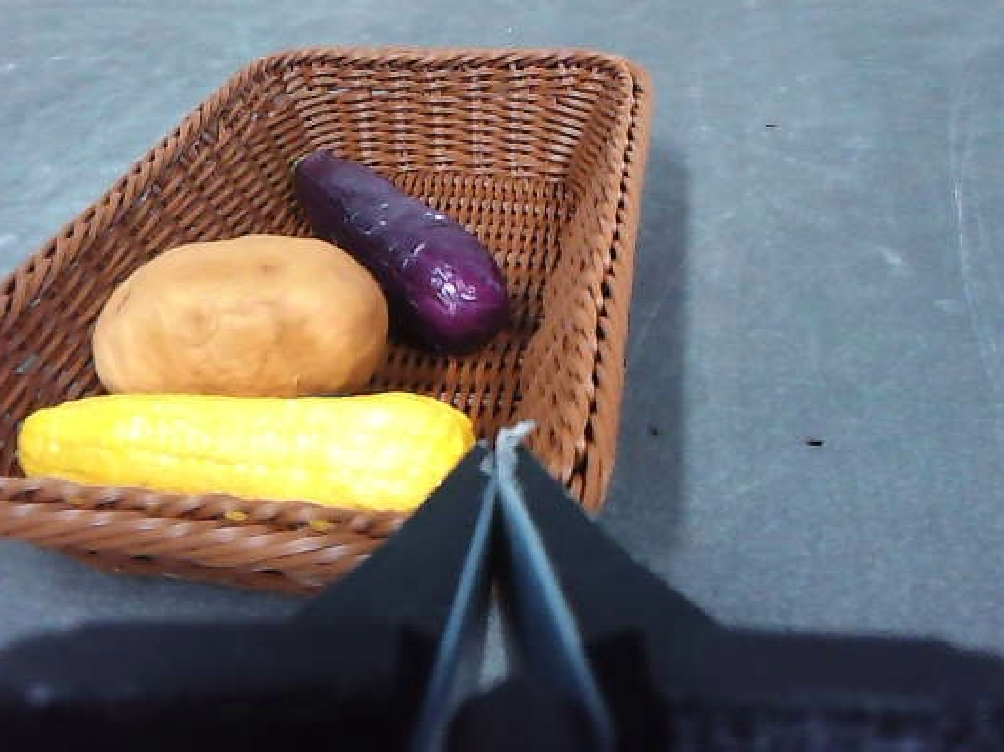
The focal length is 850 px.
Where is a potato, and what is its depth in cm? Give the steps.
Pixel: (252, 316)
Edge pixels: (101, 315), (386, 315)
Size in the image = 386 − 101 = 285 px
Real size ≈ 8.7 cm
Depth = focal length × real size ÷ size in the image = 850 × 8.7 ÷ 285 = 25.9 cm
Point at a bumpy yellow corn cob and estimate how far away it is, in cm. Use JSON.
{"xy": [377, 450], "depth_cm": 21.8}
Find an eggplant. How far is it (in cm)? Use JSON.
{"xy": [441, 278], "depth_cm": 28.8}
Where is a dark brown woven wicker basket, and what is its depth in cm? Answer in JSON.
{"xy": [524, 142], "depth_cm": 41.2}
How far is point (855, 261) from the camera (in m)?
0.367
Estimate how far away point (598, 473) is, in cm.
19.9
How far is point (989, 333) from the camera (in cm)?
32.6
